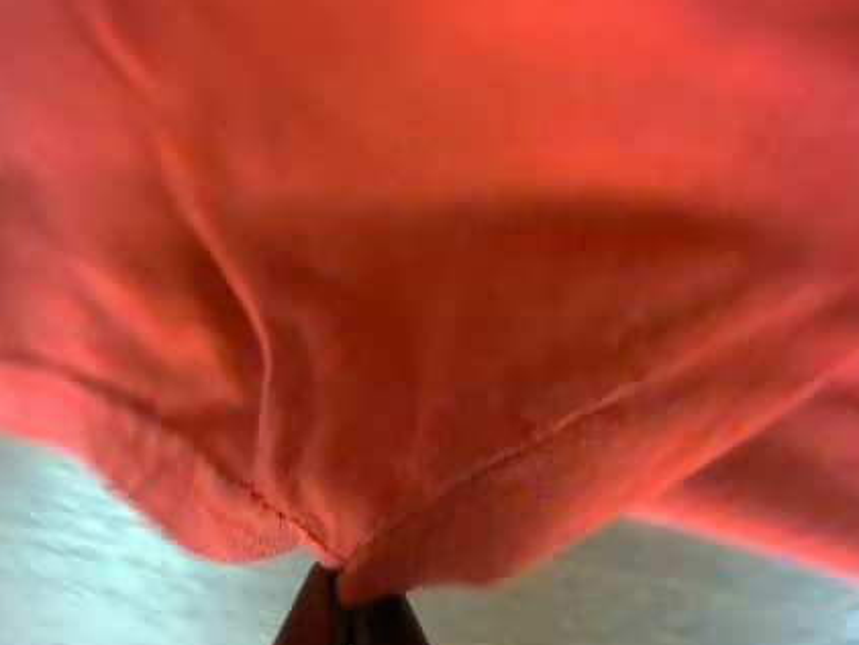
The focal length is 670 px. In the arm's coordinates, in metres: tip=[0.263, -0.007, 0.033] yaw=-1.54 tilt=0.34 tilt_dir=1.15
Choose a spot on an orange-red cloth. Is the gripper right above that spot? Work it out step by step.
Orange-red cloth: pixel (378, 358)
Spot straight below the gripper: (397, 508)
Offset right in the picture ~ -0.004 m
Offset up in the picture ~ 0.026 m
Picture right, in the arm's axes = (cos(yaw), sin(yaw)) = (cos(-1.54), sin(-1.54)) = (0.031, -1.000)
Picture up, in the arm's axes = (-sin(yaw), cos(yaw)) = (1.000, 0.031)
Move = offset right * picture right + offset up * picture up = -0.004 * (0.031, -1.000) + 0.026 * (1.000, 0.031) = (0.026, 0.005) m
Target = tip + move = (0.263, -0.007) + (0.026, 0.005) = (0.289, -0.002) m
Distance to move = sqrt(0.026**2 + 0.005**2) = 0.026 m
Lined up (within 0.02 m)? 0.026 >= 0.02, so no
